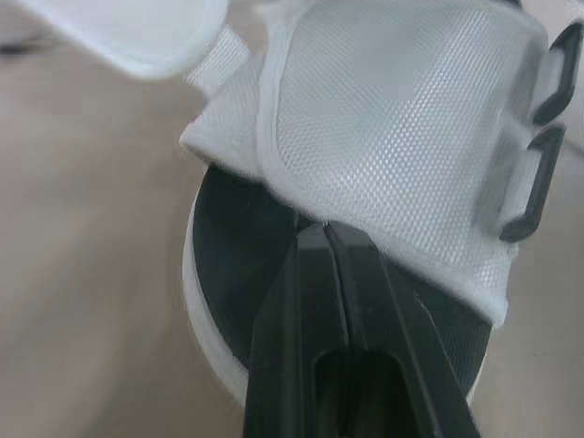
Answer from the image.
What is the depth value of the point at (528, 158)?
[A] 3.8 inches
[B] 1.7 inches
A

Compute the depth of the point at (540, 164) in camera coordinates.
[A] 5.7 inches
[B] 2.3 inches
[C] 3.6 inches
C

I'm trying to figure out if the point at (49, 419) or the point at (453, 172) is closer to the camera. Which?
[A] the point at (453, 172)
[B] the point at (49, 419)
B

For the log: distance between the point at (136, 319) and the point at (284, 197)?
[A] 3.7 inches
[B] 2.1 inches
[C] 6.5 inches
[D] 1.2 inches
B

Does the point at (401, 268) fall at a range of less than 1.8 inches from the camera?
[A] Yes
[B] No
B

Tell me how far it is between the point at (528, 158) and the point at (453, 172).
0.7 inches

